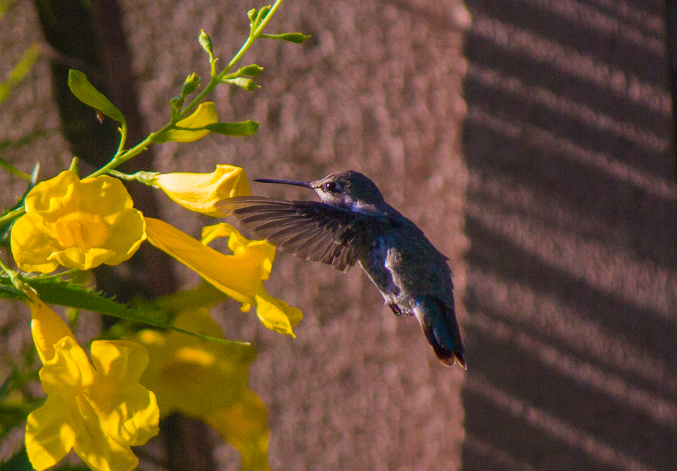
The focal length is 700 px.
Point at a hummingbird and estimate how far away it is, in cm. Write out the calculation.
Position in the image: (364, 245)
Edge pixels: (254, 180), (459, 332)
Size in the image = √((459 - 254)² + (332 - 180)²) = 255 px
Physical size ≈ 9.4 cm
Depth = focal length × physical size / size in the image = 700 × 9.4 / 255 = 25.8 cm
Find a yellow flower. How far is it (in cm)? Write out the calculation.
Position in the image: (229, 268)
Edge pixels: (145, 218), (301, 318)
Size in the image = √((301 - 145)² + (318 - 218)²) = 185 px
Physical size ≈ 5.4 cm
Depth = focal length × physical size / size in the image = 700 × 5.4 / 185 = 20.4 cm
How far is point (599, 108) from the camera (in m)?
0.35
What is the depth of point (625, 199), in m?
0.36
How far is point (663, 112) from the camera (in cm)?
35.3
